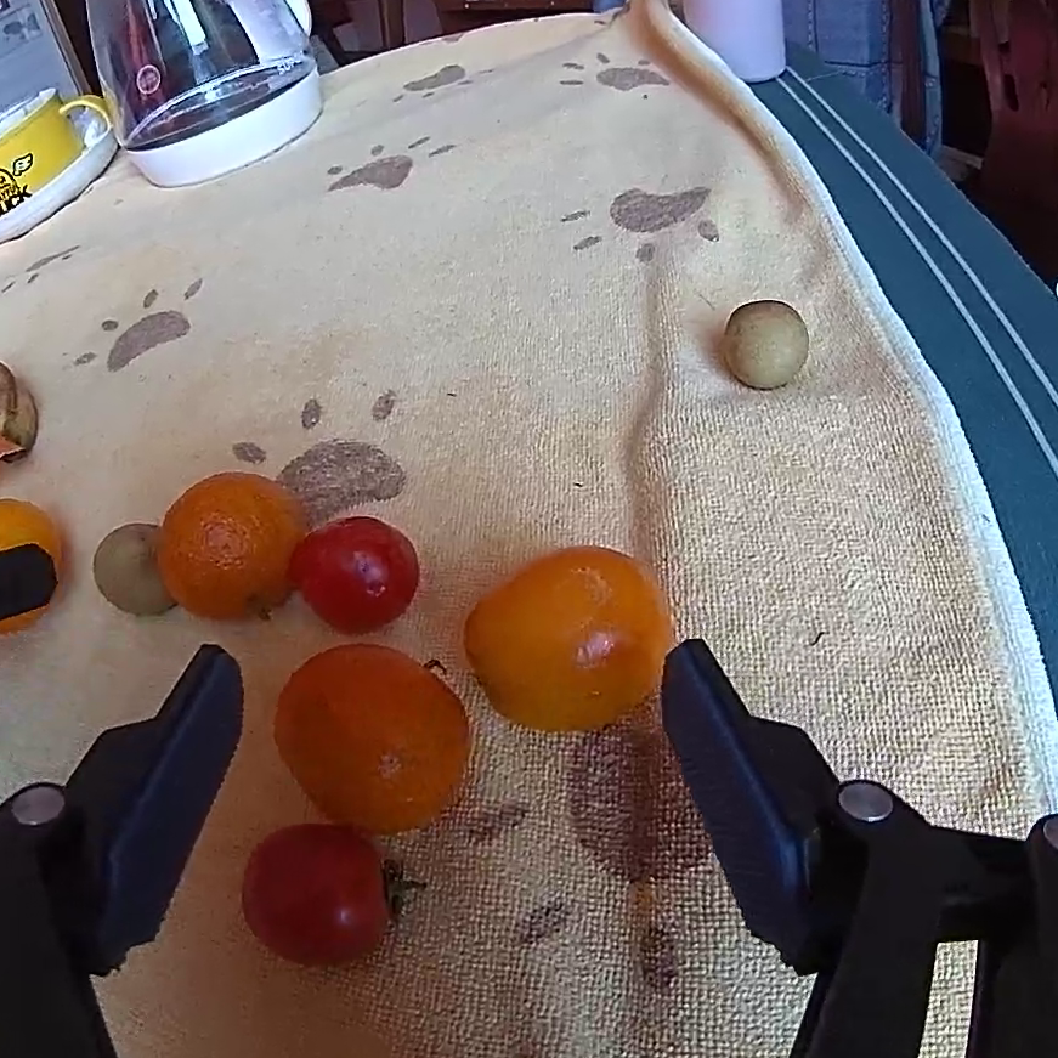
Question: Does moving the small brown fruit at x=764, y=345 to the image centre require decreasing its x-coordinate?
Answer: yes

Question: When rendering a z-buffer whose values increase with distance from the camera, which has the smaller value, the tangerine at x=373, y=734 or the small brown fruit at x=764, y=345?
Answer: the tangerine

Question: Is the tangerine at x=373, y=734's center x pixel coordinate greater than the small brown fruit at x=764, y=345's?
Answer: no

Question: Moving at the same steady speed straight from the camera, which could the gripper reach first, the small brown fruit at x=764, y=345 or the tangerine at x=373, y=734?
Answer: the tangerine

